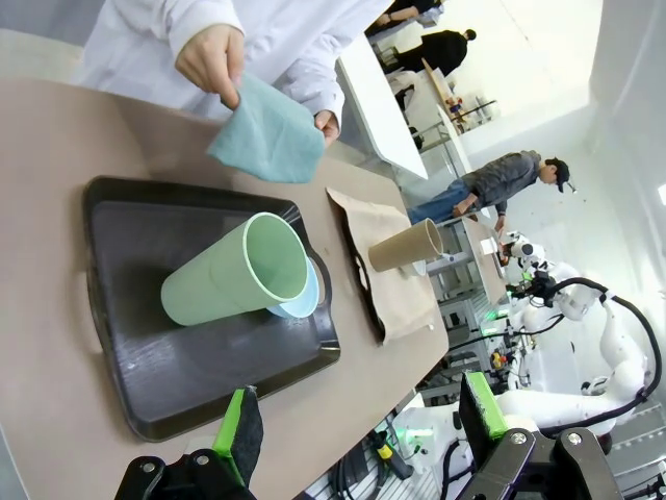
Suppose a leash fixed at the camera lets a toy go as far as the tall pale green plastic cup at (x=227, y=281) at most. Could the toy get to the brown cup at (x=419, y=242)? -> No
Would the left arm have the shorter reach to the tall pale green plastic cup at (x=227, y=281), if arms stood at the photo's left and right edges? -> Yes
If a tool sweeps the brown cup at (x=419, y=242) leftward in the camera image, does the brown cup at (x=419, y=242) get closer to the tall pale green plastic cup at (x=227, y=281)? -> Yes
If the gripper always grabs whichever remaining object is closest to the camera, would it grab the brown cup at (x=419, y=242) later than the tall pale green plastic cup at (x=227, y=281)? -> Yes
